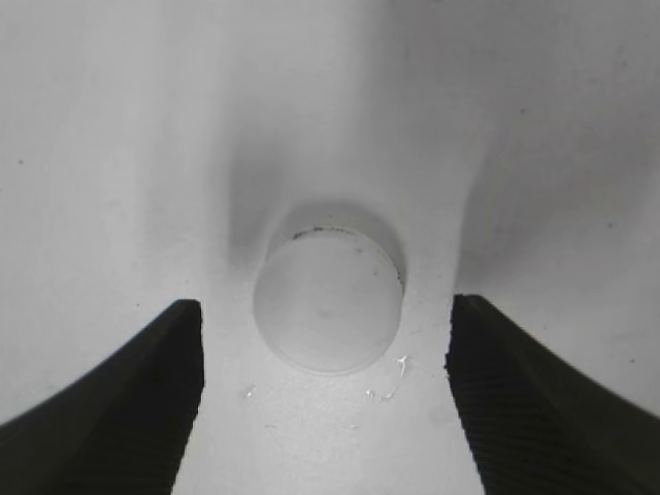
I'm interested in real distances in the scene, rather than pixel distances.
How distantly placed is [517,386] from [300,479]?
0.352ft

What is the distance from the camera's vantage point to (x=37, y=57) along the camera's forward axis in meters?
0.14

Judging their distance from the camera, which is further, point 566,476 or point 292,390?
point 292,390

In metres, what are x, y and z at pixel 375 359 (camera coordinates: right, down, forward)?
(0.013, 0.038, 0.147)

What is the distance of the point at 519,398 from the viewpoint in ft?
0.28

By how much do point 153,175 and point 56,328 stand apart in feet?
0.21

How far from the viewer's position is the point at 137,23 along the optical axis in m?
0.13

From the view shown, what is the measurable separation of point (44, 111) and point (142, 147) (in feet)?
0.09

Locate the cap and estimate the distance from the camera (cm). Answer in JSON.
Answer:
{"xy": [328, 301], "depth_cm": 14.5}

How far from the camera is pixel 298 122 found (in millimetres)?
131

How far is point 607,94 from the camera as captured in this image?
0.388 ft

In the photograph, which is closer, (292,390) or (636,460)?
(636,460)

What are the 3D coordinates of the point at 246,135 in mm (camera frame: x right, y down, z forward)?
(-23, -25, 134)

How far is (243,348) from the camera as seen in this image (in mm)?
154

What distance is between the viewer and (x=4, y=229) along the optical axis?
0.15m

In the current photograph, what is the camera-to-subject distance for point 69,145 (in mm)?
142

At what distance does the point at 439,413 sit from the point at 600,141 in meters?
0.09

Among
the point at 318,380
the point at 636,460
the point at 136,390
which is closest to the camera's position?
the point at 636,460
